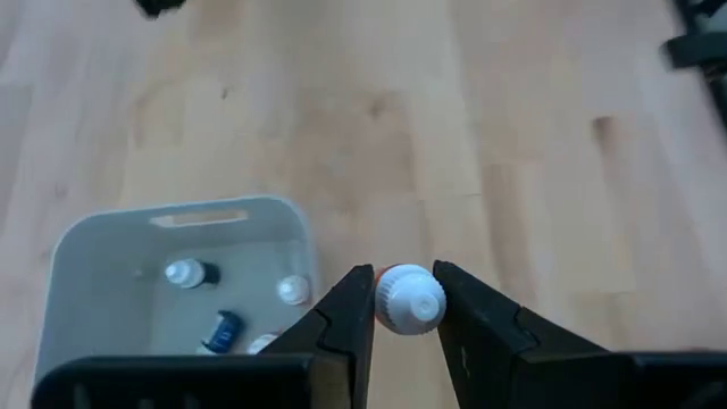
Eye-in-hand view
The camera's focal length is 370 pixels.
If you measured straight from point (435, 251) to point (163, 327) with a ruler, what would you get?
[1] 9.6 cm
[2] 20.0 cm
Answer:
2
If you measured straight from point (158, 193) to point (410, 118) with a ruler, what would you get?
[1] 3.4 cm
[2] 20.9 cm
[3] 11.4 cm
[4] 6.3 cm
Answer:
2
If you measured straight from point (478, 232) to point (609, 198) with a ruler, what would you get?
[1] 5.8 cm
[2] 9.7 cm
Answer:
2
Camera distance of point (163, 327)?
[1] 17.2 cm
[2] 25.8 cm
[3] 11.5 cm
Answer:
2
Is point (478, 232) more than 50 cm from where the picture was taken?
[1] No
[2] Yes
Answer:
1
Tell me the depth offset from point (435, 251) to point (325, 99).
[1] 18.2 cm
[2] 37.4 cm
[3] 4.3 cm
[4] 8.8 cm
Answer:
3
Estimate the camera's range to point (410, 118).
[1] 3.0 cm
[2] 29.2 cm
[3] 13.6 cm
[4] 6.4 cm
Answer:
2
